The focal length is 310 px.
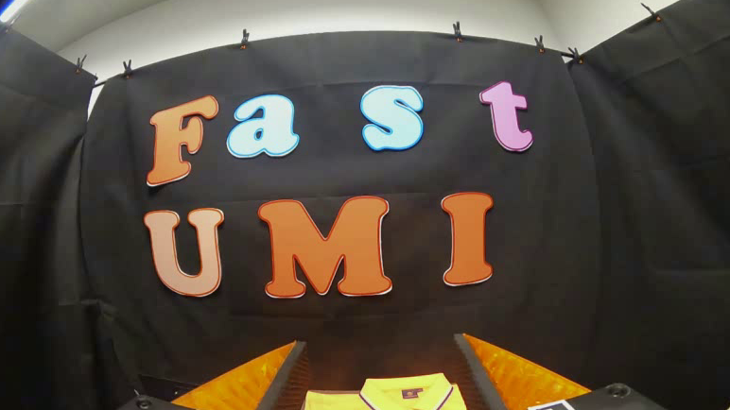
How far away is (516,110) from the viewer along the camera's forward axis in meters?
0.970

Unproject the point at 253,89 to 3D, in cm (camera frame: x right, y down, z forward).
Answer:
(-38.0, -45.2, 91.6)

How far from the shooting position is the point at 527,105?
97.8 cm

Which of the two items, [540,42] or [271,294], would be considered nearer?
[271,294]

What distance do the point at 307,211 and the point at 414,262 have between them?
0.359 meters

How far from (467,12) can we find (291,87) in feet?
2.963

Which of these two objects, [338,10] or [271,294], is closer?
[271,294]

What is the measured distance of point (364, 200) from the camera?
88.7cm

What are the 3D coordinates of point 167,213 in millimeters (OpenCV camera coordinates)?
(-654, 29, 854)

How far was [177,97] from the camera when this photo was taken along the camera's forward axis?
895mm

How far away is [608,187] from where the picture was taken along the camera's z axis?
36.22 inches

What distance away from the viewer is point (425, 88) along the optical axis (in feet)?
3.123

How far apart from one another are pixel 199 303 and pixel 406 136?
0.913m

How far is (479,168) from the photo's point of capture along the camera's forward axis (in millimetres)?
928

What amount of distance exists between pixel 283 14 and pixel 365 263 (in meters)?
1.153

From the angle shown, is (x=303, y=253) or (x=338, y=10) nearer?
(x=303, y=253)

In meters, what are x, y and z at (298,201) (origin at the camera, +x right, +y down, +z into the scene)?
(-0.194, -0.012, 0.875)

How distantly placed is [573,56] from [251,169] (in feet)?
4.968

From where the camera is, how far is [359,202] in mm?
885

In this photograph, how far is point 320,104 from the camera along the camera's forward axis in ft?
3.015

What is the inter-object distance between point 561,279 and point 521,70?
94.9 cm
